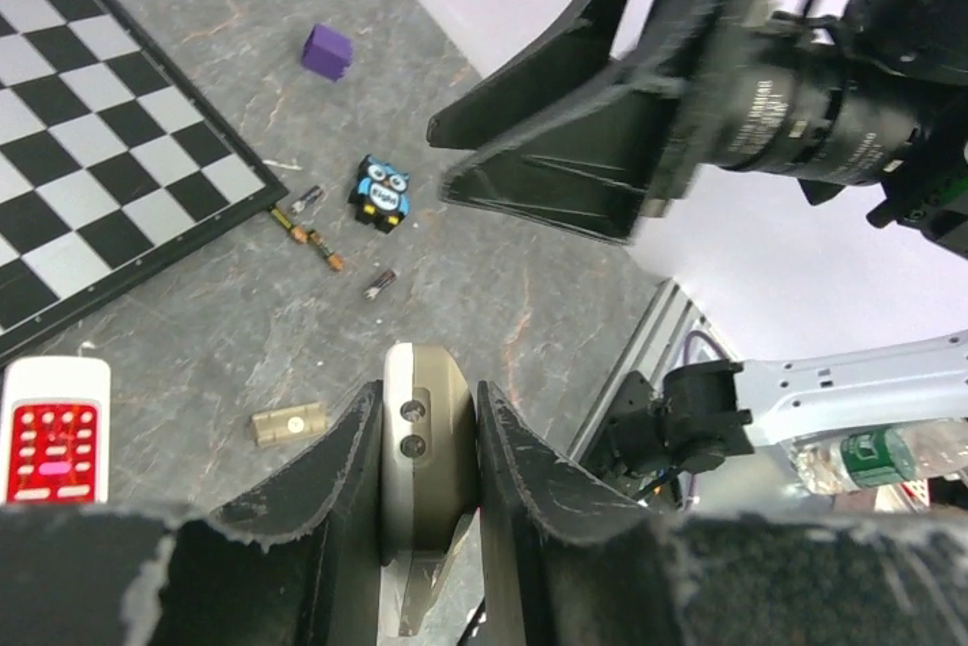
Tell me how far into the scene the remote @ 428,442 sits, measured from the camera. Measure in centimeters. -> around 12.0 centimeters
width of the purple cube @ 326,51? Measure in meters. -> around 0.046 meters
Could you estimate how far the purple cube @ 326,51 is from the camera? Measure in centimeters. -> around 57.2 centimeters
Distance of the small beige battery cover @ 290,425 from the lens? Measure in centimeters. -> around 42.8 centimeters
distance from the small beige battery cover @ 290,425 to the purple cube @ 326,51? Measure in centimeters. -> around 36.9 centimeters
